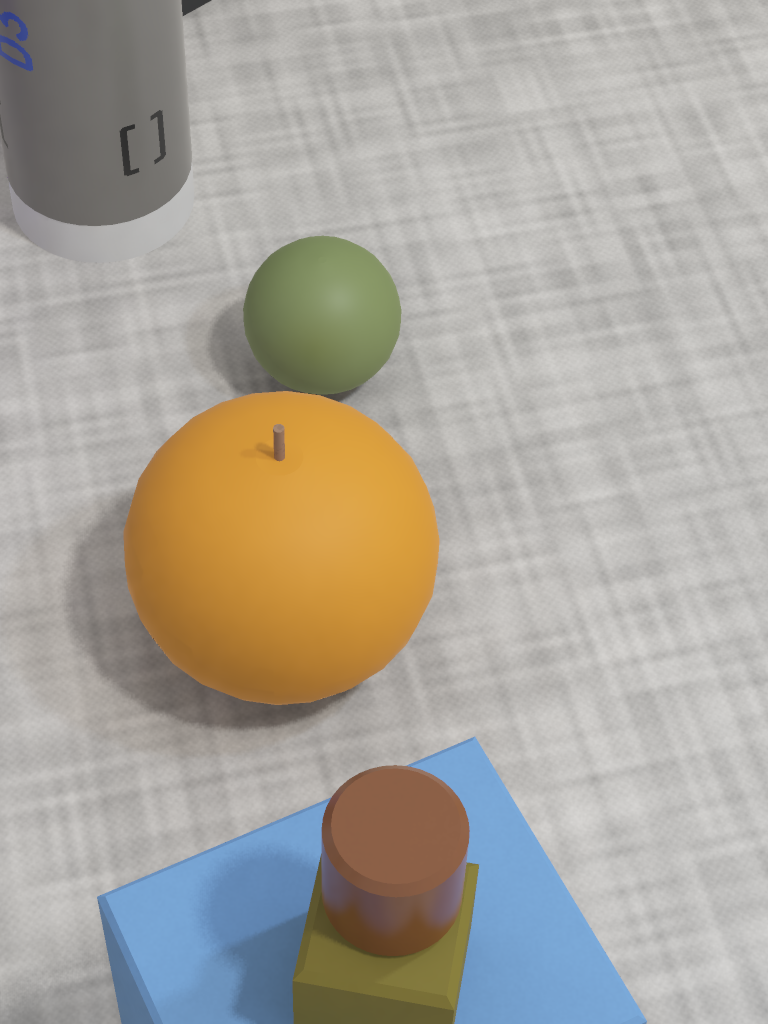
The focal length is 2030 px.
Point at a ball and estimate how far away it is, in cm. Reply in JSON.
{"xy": [322, 315], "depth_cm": 53.0}
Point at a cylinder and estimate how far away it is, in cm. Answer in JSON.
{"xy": [394, 859], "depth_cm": 28.4}
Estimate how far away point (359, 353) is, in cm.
53.6
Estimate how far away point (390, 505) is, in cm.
46.3
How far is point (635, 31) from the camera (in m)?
0.659
